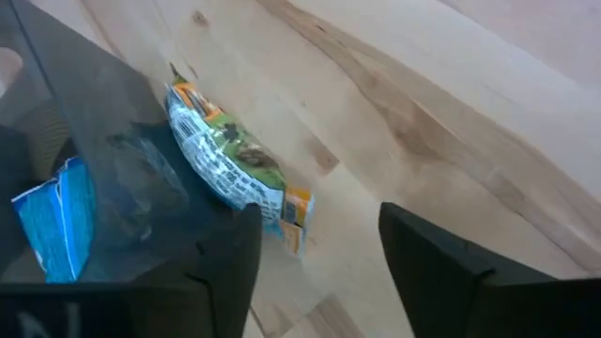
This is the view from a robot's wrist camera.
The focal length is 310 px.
Of the point at (x=483, y=245) and the blue bar @ (x=52, y=221), the more distant from the viewpoint is the blue bar @ (x=52, y=221).
Of the point at (x=575, y=153) and the point at (x=75, y=272), the more distant from the viewpoint is the point at (x=75, y=272).
Of the point at (x=469, y=149) and the point at (x=349, y=115), the more distant from the viewpoint is the point at (x=349, y=115).
The segment joining the point at (x=483, y=245) and the blue bar @ (x=52, y=221) has a length of 246 mm.
From the lens, the point at (x=496, y=238) is about 118 mm away.
The range from the camera to the point at (x=359, y=288) is 137 mm.
